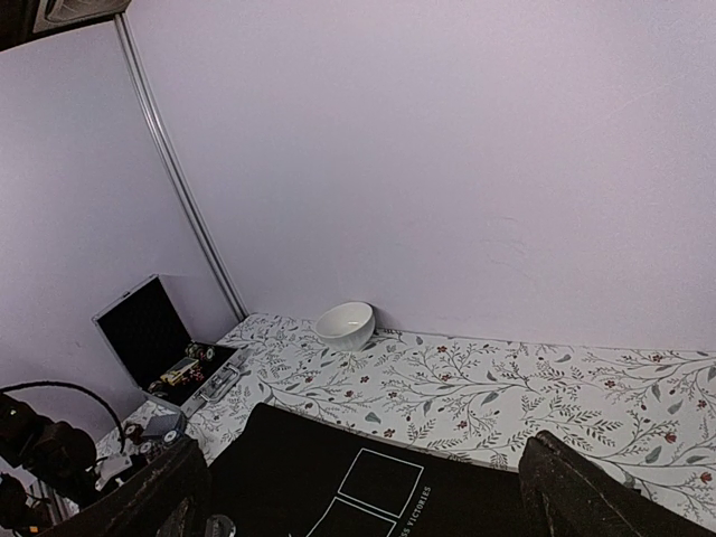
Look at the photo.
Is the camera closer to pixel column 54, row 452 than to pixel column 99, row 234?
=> yes
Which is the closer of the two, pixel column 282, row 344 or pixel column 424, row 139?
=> From the camera's viewpoint, the closer of pixel column 282, row 344 and pixel column 424, row 139 is pixel column 424, row 139.
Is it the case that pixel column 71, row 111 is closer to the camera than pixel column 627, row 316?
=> no
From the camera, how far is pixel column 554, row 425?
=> The z-distance from the camera to pixel column 554, row 425 is 42.3 cm.
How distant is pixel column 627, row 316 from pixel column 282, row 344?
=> Measured point to point, pixel column 282, row 344 and pixel column 627, row 316 are 69.5 cm apart.
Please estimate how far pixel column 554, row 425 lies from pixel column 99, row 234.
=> A string stretched from pixel column 554, row 425 to pixel column 99, row 234 would measure 98.2 cm.
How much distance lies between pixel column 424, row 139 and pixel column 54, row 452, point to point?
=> Taking depth into account, pixel column 424, row 139 and pixel column 54, row 452 are 66.0 cm apart.
